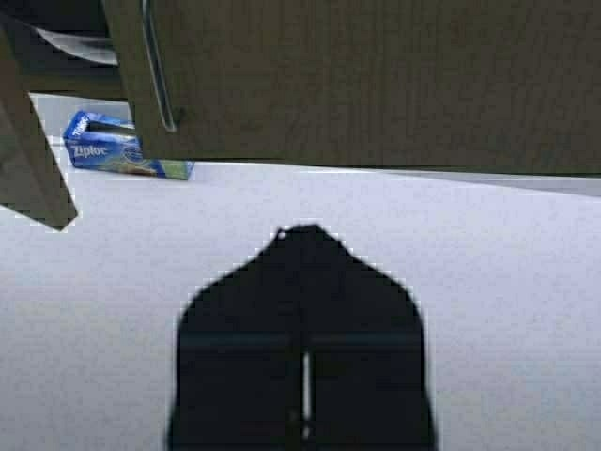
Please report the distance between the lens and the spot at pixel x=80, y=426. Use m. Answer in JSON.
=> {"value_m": 0.607}
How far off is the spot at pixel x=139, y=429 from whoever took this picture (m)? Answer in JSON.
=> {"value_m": 0.605}
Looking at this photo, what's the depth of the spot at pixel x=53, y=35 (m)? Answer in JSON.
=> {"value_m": 0.478}
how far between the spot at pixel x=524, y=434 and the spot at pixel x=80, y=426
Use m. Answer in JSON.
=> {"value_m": 0.450}
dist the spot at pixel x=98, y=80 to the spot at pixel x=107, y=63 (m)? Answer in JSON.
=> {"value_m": 0.017}
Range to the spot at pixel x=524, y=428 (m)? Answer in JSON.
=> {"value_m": 0.611}
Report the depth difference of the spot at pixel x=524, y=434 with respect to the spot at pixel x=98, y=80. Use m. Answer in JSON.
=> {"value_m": 0.128}
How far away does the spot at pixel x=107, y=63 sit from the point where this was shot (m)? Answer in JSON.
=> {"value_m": 0.471}
